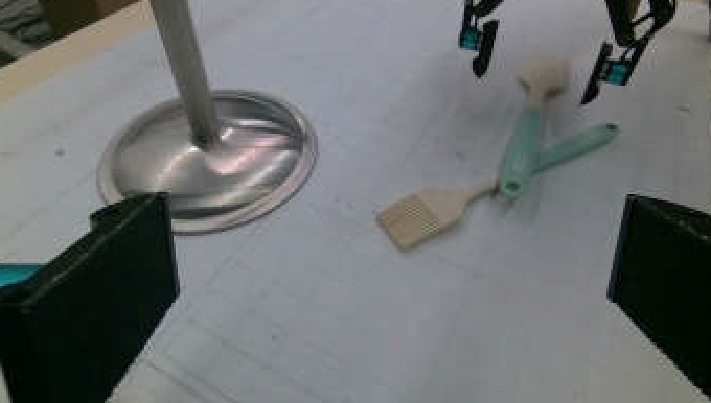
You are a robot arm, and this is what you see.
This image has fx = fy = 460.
I want to know how far point (402, 324) is from point (546, 84).
Options: 25.7 cm | 47.9 cm
25.7 cm
How long would a straight line from point (210, 42) to point (542, 245) be?
Options: 34.2 cm | 157.6 cm | 338.3 cm | 73.5 cm
34.2 cm
Work out how far point (546, 84) is from the camera's viewpoint.
Options: 38.0 cm | 22.0 cm
38.0 cm
Which sits in front relative to the camera, point (425, 21) or point (659, 378)?
Options: point (659, 378) | point (425, 21)
point (659, 378)
From the camera, how far is point (542, 245)?
Options: 41.1 cm | 26.8 cm | 17.5 cm
26.8 cm
What is the Euclidean distance between point (425, 21) and point (659, 378)?
Options: 22.6 cm | 36.8 cm
36.8 cm
